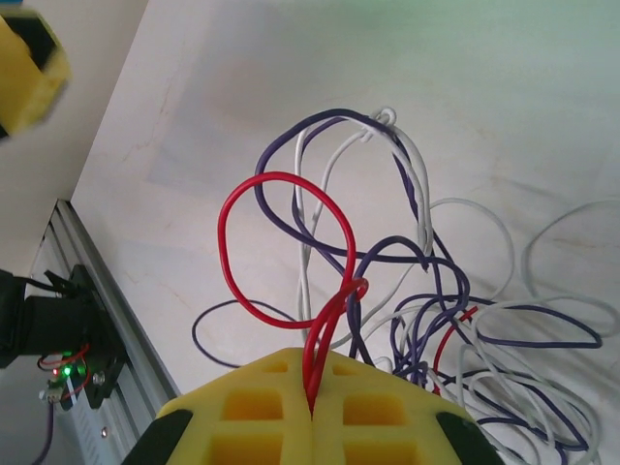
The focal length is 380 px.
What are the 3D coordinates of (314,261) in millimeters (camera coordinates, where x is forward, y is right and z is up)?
(236, 4, -18)

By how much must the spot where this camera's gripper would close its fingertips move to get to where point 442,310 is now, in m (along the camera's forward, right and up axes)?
(0.082, 0.061, -0.002)

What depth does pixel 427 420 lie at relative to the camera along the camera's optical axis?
6.1 centimetres

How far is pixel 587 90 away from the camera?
0.16 metres

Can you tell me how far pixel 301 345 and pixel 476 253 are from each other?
0.11 metres

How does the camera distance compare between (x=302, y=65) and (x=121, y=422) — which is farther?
(x=121, y=422)

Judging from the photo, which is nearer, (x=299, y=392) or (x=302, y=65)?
(x=299, y=392)

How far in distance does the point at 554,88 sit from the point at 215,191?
0.25m

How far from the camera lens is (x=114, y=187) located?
488 mm

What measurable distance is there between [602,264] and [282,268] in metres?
0.17

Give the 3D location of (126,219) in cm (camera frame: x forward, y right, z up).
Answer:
(44.0, -21.1, 1.5)

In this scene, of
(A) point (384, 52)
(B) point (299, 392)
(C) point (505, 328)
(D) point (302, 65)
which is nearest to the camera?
(B) point (299, 392)

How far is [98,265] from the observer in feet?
1.54

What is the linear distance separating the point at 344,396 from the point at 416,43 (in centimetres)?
21.4

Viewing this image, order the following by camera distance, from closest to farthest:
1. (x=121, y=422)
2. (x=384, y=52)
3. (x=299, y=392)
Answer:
1. (x=299, y=392)
2. (x=384, y=52)
3. (x=121, y=422)

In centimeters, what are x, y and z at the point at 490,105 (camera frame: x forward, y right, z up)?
(18.3, 8.8, 6.2)

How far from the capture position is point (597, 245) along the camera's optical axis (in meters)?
0.14

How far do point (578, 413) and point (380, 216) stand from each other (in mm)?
120

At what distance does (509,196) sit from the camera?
0.17 metres

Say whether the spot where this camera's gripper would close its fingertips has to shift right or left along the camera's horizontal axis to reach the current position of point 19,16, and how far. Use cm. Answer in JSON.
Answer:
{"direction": "left", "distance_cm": 11.7}

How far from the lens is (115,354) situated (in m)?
0.37

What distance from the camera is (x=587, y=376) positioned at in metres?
0.14

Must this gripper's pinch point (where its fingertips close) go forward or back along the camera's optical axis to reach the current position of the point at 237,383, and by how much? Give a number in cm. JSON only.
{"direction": "back", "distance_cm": 2.1}

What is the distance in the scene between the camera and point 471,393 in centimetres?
16.1

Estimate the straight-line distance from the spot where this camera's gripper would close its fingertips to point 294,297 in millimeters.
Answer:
147

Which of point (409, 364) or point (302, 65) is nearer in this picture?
point (409, 364)

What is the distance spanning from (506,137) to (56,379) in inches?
19.21
